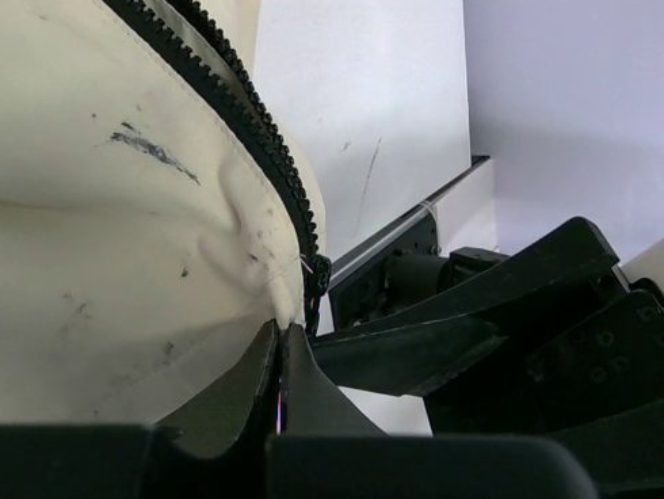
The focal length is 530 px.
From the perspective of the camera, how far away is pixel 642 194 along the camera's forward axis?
0.64 m

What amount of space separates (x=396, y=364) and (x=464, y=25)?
1.923 feet

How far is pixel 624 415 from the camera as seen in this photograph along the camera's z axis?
0.15 metres

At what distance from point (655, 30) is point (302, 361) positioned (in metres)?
0.62

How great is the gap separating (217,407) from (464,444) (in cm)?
6.0

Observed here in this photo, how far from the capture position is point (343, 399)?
91 millimetres

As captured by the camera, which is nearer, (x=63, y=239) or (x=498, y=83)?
(x=63, y=239)

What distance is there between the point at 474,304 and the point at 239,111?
10.1 centimetres

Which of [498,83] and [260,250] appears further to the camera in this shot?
[498,83]

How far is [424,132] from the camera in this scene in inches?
23.08

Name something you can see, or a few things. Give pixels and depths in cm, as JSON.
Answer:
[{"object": "black zipper teeth", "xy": [228, 99], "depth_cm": 15.3}]

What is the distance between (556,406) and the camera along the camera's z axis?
0.591ft

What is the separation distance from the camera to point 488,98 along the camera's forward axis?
69.1 centimetres

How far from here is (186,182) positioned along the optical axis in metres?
0.17

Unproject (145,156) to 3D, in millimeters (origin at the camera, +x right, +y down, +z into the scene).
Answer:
(-61, -30, 171)

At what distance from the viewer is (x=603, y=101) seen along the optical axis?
2.031ft

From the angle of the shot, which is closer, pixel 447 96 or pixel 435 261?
pixel 435 261

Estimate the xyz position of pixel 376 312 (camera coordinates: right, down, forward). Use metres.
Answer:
(0.042, 0.062, 0.517)
